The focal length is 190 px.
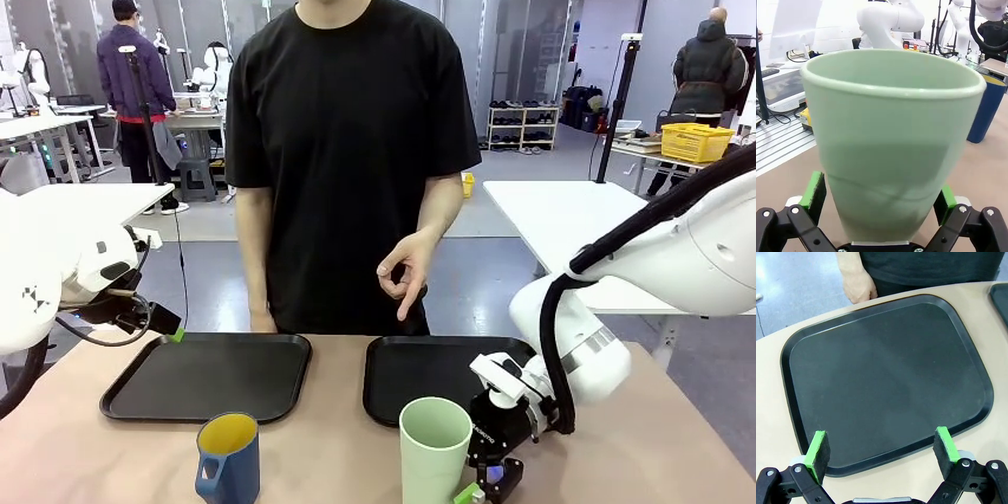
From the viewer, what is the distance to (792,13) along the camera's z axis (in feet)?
2.816

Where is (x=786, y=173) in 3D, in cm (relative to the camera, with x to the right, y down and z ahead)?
(-12.7, 6.3, 22.6)

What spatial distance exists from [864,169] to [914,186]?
22 millimetres

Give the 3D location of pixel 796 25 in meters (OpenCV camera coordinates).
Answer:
(-0.516, -0.617, 0.967)

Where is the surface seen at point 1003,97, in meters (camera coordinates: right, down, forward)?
(0.453, -0.108, 0.601)

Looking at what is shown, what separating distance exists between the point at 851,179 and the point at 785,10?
1.068 meters

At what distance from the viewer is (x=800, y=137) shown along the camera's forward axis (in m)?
0.534

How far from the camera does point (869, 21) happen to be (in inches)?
22.35

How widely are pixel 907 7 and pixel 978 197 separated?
0.635m

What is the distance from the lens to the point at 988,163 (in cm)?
27.5

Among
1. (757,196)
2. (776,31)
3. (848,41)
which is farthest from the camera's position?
(848,41)

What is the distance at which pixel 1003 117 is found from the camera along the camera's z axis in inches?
17.27

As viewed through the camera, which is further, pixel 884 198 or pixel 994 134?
pixel 994 134

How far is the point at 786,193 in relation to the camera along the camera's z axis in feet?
0.652

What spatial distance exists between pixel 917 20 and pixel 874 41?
178 millimetres

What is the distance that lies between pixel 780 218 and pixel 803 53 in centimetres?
124.8

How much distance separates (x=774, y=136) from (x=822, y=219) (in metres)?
0.444

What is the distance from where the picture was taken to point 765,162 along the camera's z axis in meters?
0.424

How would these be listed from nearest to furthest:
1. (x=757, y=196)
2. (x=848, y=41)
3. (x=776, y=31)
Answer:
1. (x=757, y=196)
2. (x=776, y=31)
3. (x=848, y=41)

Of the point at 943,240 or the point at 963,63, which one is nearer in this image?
the point at 943,240

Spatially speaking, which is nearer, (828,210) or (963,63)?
(828,210)

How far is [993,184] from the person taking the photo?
0.234 meters

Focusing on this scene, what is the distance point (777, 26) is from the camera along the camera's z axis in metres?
0.789
